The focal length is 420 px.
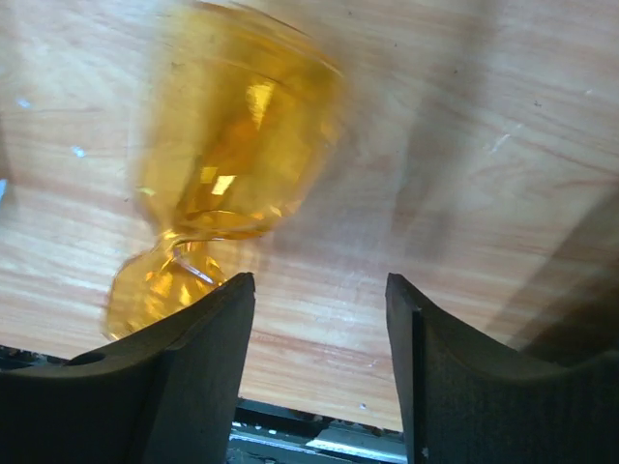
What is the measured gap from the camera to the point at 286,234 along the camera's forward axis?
0.162m

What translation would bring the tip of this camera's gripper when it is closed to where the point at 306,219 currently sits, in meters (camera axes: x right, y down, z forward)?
(-0.005, -0.023, 0.006)

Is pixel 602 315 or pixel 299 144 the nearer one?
pixel 299 144

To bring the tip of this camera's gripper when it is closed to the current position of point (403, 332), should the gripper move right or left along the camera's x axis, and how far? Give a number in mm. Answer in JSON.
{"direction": "right", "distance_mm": 23}

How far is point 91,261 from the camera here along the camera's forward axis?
18.9 centimetres

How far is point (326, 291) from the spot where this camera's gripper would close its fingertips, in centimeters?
3.0

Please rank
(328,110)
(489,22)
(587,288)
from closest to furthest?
(489,22)
(328,110)
(587,288)

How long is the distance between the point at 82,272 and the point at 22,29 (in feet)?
0.343

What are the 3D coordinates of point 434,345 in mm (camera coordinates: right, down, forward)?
(25, 23, 82)

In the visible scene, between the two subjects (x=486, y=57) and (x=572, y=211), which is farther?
(x=572, y=211)

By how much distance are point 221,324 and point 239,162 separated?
59 mm

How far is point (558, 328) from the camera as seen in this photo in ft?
0.561

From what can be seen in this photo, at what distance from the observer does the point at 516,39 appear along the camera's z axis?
0.348 ft

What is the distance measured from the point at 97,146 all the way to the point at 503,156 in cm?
13.7

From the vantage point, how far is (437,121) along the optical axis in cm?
12.4

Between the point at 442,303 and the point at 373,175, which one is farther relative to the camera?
the point at 442,303

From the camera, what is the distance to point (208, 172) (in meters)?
0.149

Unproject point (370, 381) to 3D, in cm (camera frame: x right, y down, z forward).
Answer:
(3.2, 7.8, 21.6)

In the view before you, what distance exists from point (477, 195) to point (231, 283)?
86 millimetres

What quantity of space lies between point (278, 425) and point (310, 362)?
0.084m

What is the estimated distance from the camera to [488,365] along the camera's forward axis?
2.66 inches

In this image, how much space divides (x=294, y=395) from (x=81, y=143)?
0.167m

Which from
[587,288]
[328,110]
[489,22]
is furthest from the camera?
[587,288]

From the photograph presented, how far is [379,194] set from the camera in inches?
5.65

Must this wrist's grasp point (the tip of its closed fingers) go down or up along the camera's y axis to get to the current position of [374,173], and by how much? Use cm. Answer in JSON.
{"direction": "up", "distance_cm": 3.8}

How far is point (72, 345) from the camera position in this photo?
0.236m

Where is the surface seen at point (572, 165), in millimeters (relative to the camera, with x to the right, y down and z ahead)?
(83, -21, 125)
